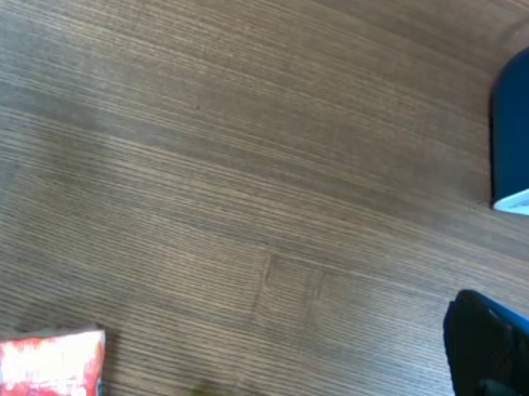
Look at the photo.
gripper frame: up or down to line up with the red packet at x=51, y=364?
You'd move down.
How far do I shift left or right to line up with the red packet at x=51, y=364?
Just about 3.0 in left.
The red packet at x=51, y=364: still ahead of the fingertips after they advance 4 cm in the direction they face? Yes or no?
yes
